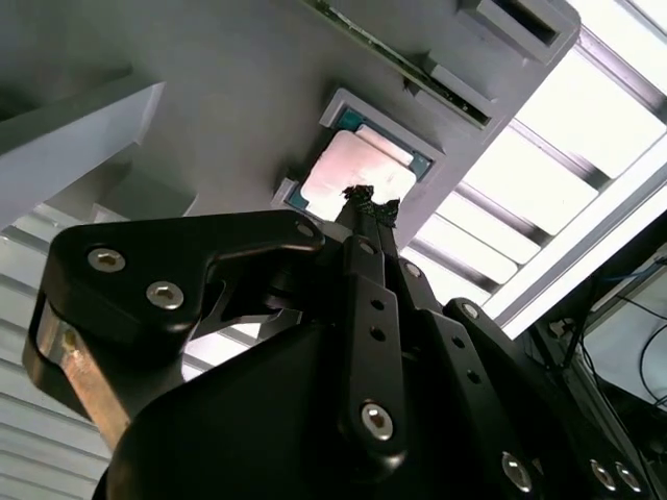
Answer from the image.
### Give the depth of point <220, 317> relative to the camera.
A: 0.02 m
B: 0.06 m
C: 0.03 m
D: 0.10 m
D

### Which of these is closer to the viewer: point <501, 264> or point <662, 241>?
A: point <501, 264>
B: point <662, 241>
A

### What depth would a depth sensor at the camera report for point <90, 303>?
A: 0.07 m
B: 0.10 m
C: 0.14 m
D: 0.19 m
A

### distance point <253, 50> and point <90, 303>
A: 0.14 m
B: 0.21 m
A

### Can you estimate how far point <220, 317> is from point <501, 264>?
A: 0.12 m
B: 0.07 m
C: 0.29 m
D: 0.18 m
D

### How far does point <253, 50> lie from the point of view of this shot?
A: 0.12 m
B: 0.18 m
B

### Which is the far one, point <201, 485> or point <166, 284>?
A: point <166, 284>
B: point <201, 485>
A

